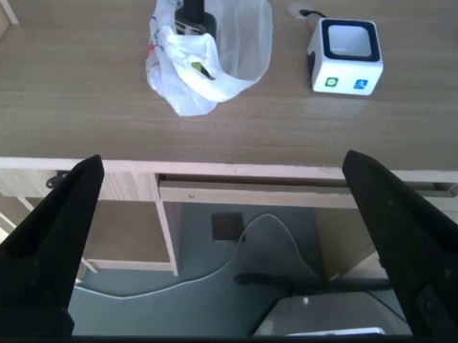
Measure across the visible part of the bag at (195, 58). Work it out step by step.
Physical size ≈ 19.6 cm
Endpoints: (147, 58), (269, 58)
Size in pixels = 269 - 147 = 122 px
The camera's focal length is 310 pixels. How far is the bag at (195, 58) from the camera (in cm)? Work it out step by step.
Distance from the camera = focal length × physical size / size in pixels = 310 × 19.6 / 122 = 49.8 cm
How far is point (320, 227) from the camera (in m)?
1.08
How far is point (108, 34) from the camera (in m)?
0.60
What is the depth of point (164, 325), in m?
0.96
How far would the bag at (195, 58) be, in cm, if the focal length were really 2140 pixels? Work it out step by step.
Distance from the camera = focal length × physical size / size in pixels = 2140 × 19.6 / 122 = 343.8 cm
